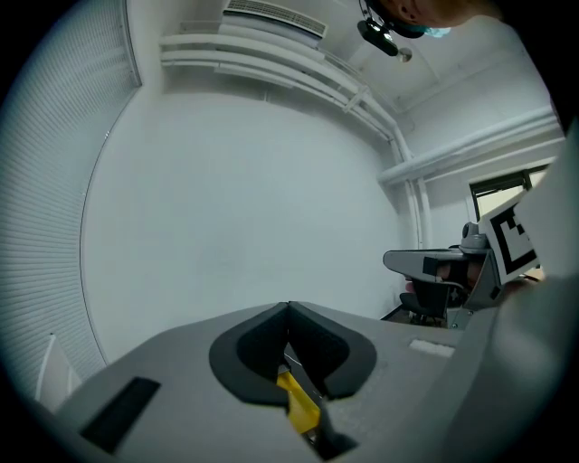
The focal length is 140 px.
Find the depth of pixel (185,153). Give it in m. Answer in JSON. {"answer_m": 0.803}
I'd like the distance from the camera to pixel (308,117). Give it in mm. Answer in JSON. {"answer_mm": 1333}
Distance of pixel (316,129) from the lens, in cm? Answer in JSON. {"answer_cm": 134.3}
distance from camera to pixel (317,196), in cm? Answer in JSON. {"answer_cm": 120.2}
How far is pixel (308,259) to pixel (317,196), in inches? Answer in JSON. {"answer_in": 22.2}
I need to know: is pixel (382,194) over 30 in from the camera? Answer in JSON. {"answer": true}
